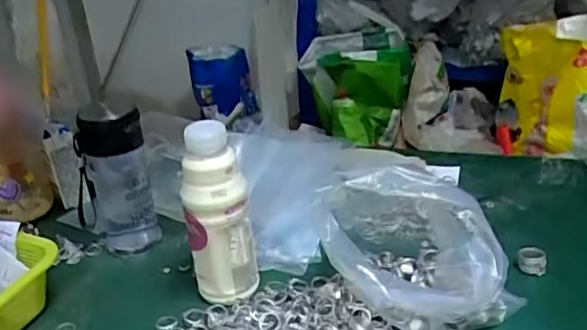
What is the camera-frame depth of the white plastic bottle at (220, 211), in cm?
59.2
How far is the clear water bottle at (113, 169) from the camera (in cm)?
70.2
